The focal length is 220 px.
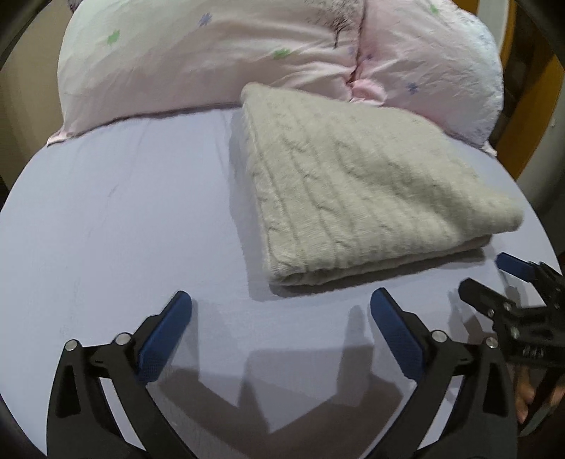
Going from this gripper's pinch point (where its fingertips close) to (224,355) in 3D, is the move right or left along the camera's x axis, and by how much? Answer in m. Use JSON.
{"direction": "left", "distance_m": 0.031}

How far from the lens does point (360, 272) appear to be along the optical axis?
5.09 inches

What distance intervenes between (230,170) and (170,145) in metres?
0.09

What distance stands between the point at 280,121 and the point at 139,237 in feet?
0.45

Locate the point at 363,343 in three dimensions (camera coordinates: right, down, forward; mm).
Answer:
(46, 65, 108)

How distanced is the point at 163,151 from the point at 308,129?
0.509ft

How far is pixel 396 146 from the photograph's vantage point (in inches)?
5.76

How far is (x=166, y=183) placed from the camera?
0.17 meters

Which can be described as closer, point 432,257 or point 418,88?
point 432,257

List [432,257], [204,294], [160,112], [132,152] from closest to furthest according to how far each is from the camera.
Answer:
[204,294]
[432,257]
[132,152]
[160,112]

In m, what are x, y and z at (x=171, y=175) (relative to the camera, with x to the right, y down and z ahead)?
(-0.103, -0.051, 0.175)

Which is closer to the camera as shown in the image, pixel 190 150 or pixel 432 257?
pixel 432 257

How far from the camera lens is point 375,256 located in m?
0.12

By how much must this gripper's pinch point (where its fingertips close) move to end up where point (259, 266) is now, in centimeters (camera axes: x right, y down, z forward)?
(-1.5, -1.3, 0.2)

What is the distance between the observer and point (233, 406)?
83 millimetres

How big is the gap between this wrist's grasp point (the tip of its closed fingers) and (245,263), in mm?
28

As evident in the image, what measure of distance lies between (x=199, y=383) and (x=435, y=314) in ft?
0.51

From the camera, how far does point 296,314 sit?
11.5 centimetres

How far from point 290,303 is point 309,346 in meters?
0.03

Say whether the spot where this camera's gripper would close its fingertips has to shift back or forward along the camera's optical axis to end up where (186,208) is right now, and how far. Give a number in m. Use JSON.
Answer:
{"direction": "forward", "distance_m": 0.026}

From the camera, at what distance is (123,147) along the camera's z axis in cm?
19.7

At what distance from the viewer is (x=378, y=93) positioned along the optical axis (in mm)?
292

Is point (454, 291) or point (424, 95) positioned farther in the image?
point (424, 95)

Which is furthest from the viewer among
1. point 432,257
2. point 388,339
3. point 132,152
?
point 132,152

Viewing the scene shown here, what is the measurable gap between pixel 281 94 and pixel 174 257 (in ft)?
0.56

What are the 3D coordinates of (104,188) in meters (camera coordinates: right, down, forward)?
(-0.178, -0.043, 0.159)

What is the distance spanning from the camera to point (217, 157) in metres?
0.19
